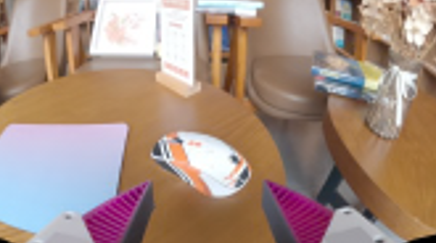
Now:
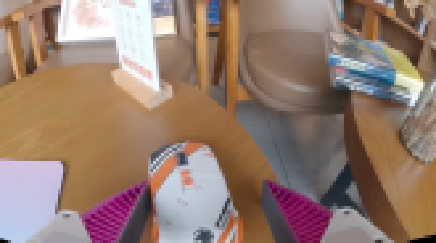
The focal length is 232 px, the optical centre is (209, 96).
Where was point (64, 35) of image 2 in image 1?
[96, 48]
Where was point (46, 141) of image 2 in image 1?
[108, 113]
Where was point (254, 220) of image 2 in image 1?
[256, 154]
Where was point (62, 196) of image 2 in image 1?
[126, 143]
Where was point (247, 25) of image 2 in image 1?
[253, 50]
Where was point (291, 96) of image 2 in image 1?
[287, 104]
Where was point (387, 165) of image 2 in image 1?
[352, 136]
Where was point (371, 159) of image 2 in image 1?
[338, 132]
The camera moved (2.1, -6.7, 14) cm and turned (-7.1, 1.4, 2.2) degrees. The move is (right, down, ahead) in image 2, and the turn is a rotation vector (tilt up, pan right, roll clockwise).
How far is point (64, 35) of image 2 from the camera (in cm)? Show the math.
In image 1: (96, 48)
Lens distortion: too large to triangulate
Depth by eye ≈ 70.9 cm
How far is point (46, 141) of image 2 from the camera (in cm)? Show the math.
In image 1: (108, 113)
Lens distortion: too large to triangulate
Depth by eye ≈ 23.5 cm
